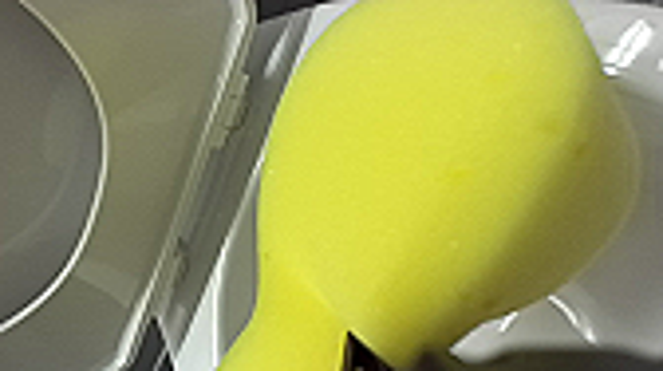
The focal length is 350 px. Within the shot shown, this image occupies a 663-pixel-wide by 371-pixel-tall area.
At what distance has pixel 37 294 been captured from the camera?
212 millimetres

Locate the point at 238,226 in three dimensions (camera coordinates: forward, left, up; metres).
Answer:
(0.281, 0.068, -0.031)

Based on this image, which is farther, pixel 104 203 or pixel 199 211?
pixel 199 211

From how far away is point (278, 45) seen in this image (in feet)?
0.858

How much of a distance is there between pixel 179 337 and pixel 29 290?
12.8 cm

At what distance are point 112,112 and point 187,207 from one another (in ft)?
0.269

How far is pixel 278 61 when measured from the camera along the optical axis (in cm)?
26.1

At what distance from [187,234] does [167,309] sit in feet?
0.241

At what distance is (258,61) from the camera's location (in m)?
0.272

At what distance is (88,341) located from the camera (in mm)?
248

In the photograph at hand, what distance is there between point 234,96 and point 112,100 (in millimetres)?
80

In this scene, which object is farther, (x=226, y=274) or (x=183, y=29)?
(x=226, y=274)

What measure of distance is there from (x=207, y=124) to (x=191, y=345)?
0.195 m

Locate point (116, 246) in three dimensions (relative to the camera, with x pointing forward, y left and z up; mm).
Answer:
(229, 137, -39)

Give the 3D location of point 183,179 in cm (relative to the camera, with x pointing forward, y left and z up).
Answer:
(23.7, 9.5, 0.6)

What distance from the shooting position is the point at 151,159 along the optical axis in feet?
0.712

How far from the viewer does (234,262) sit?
287 mm

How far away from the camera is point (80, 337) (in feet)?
0.796

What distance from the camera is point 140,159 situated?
0.212 meters

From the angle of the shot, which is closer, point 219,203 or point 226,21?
point 226,21

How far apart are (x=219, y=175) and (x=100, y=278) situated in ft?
0.365
